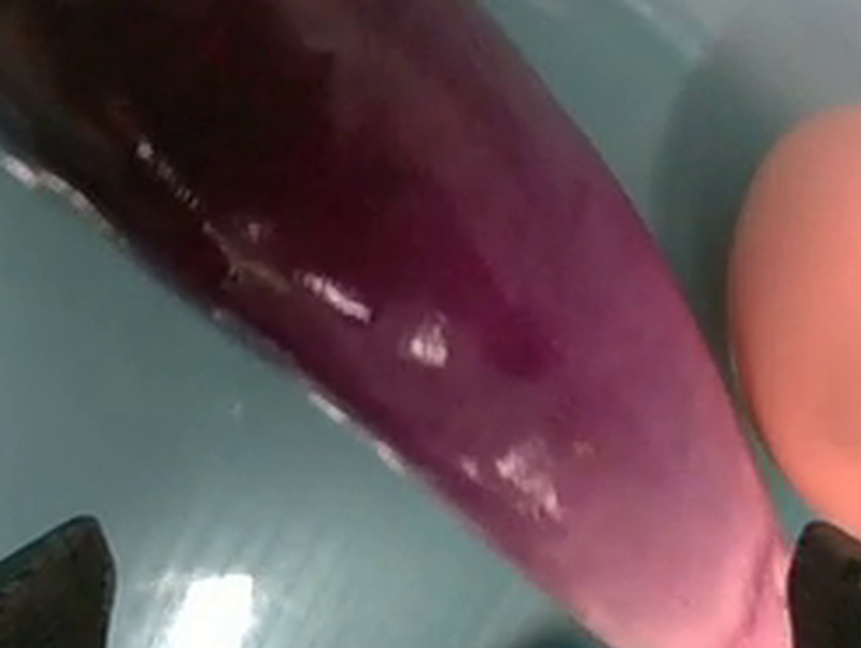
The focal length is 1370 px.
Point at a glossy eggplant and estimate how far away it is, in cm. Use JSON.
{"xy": [260, 169], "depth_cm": 11.7}
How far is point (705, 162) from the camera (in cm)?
18.0
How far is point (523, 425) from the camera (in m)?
0.135
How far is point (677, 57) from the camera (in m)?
0.175
